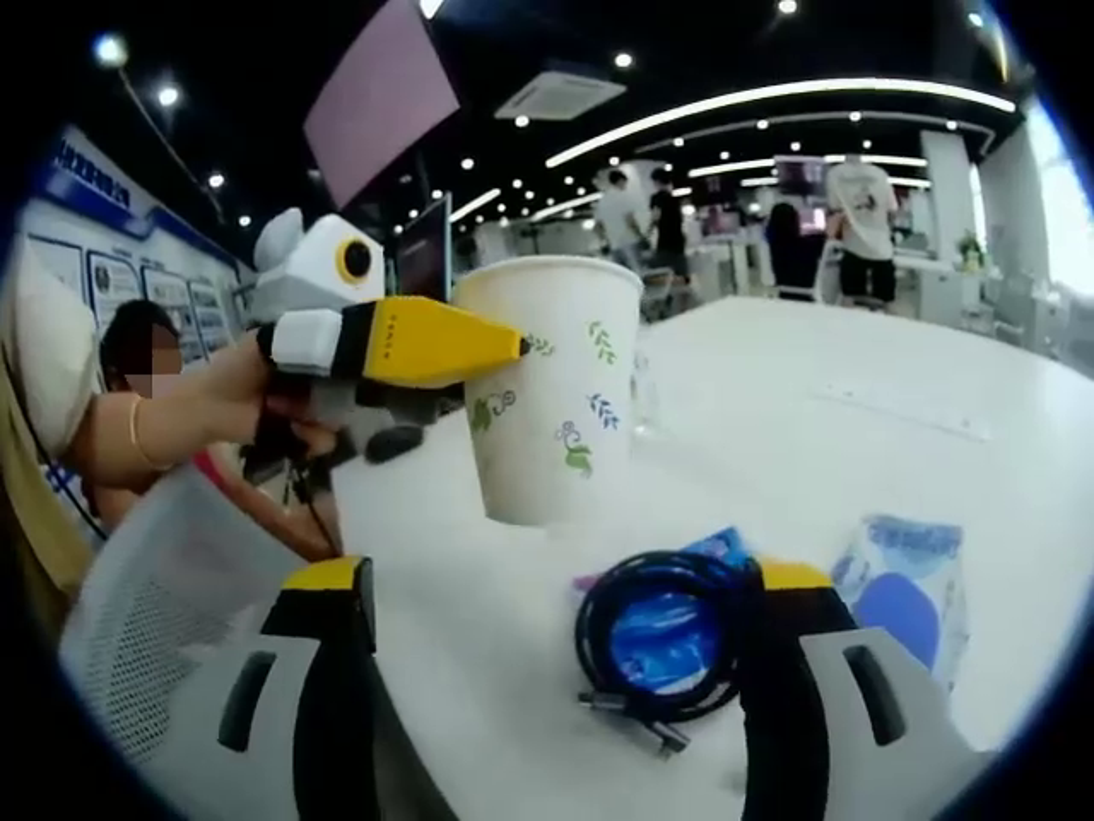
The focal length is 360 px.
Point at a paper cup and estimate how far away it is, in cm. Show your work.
Position in the image: (549, 418)
Edge pixels: (547, 257), (547, 524)
Span in pixels = 524 − 257 = 267 px
Physical span ≈ 8.4 cm
Depth = focal length × physical span / span in pixels = 360 × 8.4 / 267 = 11.3 cm
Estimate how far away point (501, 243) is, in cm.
456.4
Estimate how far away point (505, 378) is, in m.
0.11
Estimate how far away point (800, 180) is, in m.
2.09
